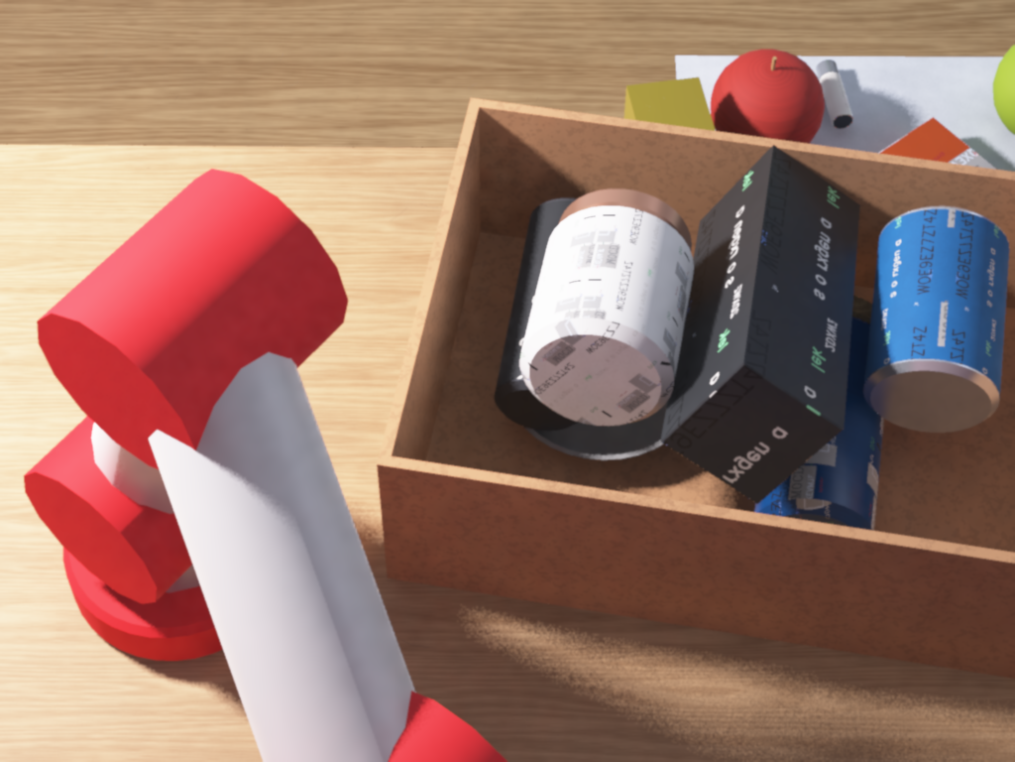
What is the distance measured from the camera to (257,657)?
0.867 m

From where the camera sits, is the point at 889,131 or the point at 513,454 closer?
the point at 513,454

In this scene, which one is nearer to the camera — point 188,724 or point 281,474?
point 281,474

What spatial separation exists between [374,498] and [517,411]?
0.101 m

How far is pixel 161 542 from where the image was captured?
1.033m

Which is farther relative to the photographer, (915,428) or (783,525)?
(915,428)

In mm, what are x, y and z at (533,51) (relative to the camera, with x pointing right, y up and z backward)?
(31, 384, -2384)

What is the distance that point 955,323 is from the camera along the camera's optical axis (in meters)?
1.114

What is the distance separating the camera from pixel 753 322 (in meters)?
1.057

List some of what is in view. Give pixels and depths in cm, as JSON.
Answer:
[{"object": "box", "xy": [766, 327], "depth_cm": 106.1}, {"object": "jar", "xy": [610, 309], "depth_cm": 106.3}]

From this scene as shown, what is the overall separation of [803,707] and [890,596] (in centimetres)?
8.5

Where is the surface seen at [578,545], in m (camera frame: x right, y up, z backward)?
(0.038, -0.088, -1.092)

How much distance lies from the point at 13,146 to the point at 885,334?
58.9 centimetres

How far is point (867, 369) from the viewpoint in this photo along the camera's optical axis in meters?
1.134

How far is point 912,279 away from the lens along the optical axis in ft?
3.722

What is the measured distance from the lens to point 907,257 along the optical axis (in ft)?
3.756

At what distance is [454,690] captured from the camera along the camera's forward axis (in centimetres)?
112.1

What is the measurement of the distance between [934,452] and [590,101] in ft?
3.936
